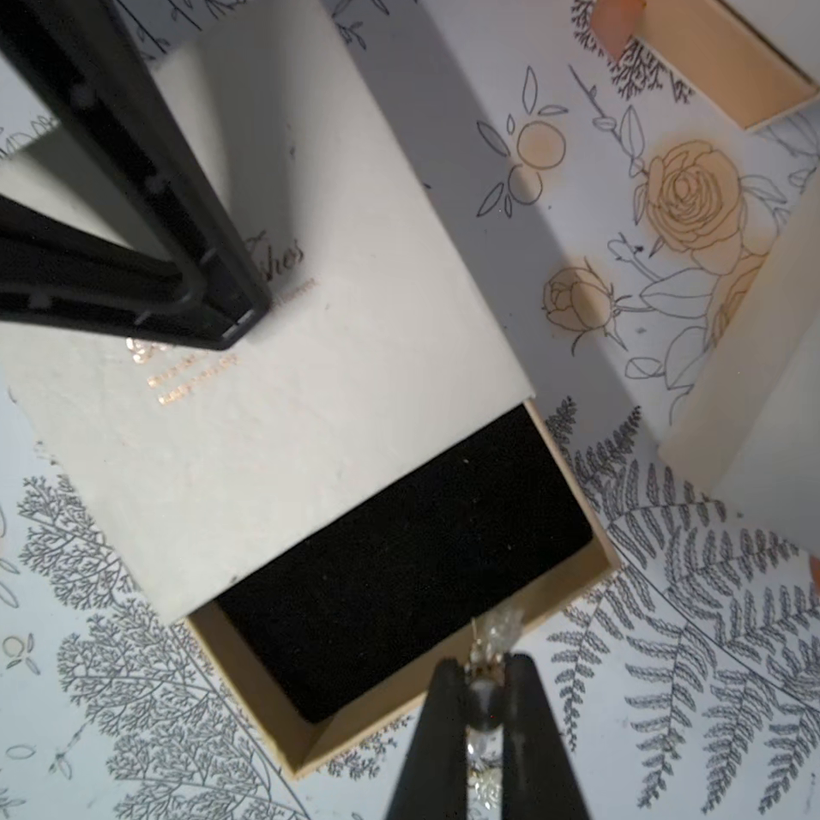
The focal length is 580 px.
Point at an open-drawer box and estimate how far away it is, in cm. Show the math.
Position in the image: (329, 491)
Opposite edges: (91, 512), (463, 265)
Span in pixels = sqrt((463 - 91)**2 + (512 - 265)**2) = 447 px
True span ~ 9.1 cm
Depth = focal length * true span / span in pixels = 580 * 9.1 / 447 = 11.8 cm
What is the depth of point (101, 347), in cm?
11.6
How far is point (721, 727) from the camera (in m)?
0.174
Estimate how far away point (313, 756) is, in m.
0.131
